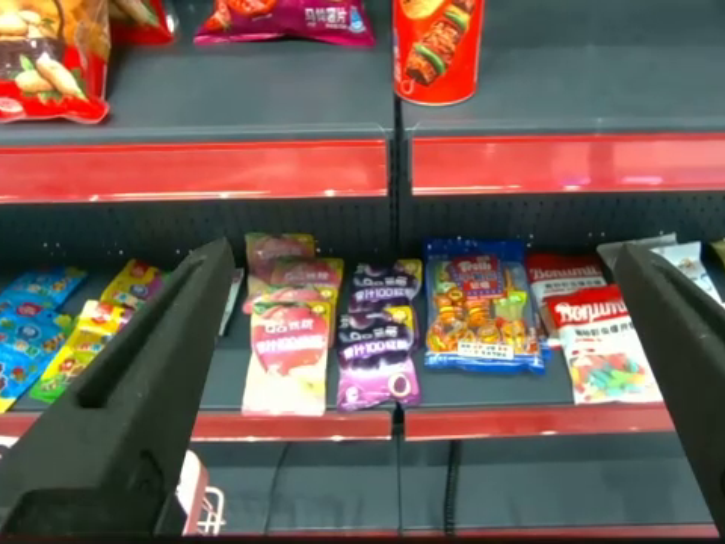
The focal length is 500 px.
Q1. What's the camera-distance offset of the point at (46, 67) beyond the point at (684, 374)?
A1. 27.3 cm

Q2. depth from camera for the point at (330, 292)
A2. 74.3 cm

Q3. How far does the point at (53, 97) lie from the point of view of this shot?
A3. 37.3 cm

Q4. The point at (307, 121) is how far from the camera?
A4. 35.0 cm

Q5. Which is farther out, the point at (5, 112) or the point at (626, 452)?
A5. The point at (626, 452)

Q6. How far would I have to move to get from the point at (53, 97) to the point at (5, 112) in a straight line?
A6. 4.1 cm

